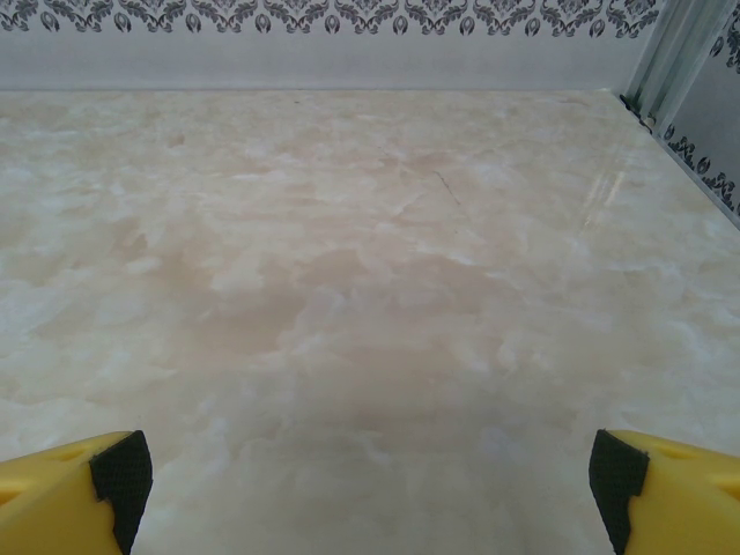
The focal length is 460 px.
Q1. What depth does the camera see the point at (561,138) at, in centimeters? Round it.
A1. 35

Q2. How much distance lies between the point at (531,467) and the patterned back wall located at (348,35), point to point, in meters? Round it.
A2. 0.37

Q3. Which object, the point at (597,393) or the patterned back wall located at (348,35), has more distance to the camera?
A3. patterned back wall located at (348,35)

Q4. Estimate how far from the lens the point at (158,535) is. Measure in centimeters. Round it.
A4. 16

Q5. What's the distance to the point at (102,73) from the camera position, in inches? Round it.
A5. 16

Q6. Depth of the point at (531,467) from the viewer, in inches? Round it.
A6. 7

